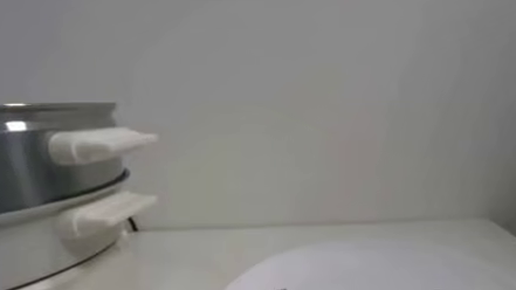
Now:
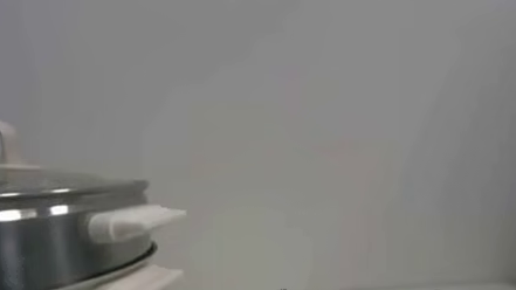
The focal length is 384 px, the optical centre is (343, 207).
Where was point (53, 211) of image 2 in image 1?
[9, 126]
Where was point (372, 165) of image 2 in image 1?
[358, 95]
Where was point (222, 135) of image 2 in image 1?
[198, 57]
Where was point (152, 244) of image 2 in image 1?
[125, 170]
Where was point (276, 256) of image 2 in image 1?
[258, 188]
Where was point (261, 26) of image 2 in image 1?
out of view
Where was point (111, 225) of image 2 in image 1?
[74, 145]
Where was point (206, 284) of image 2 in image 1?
[187, 215]
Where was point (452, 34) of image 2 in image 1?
out of view
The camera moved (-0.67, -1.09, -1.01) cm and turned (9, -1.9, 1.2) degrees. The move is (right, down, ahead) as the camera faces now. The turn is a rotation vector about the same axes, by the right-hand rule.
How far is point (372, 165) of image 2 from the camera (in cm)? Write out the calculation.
In image 1: (358, 95)
Lens distortion: small
Without the rotation = (358, 95) rotated by (-9, 1.9, -1.2) degrees = (368, 158)
Disparity in y = 158 - 165 = -7 px, too small to triangulate
Estimated depth ~ 64.1 cm
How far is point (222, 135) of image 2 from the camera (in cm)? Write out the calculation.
In image 1: (198, 57)
Lens distortion: small
Without the rotation = (198, 57) rotated by (-9, 1.9, -1.2) degrees = (216, 127)
Disparity in y = 127 - 135 = -8 px, too small to triangulate
Estimated depth ~ 62.3 cm
